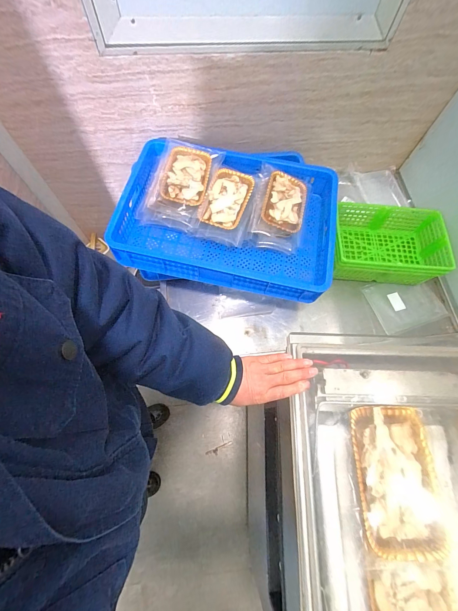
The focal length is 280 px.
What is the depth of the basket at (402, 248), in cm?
90.8
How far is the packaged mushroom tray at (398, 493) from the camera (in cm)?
42.4
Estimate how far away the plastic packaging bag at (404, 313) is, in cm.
92.1
